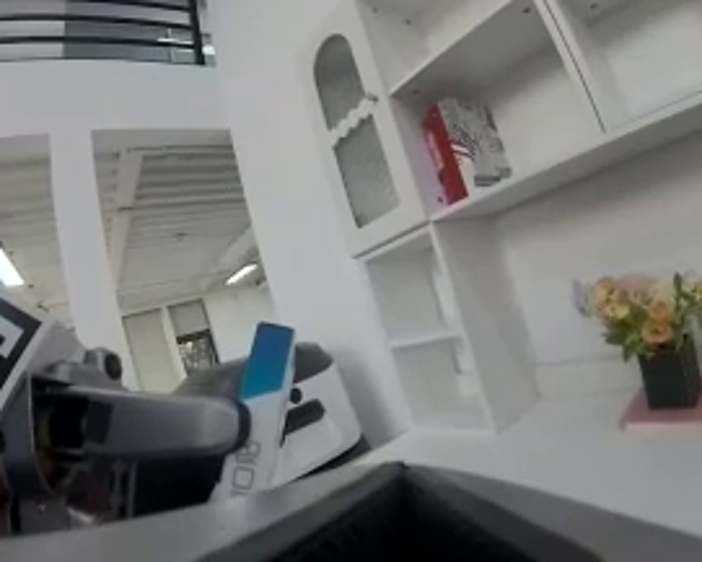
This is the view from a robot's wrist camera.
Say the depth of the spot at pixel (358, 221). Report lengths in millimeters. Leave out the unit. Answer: 1022
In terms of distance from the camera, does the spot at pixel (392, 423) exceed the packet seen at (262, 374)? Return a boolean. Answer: true
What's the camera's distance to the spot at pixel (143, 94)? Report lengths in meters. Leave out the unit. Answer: 1.913
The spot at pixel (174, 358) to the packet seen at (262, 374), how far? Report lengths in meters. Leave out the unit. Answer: 6.530
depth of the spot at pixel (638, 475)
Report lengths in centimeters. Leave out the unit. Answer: 44.7
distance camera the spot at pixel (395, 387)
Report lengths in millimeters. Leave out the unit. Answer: 1413
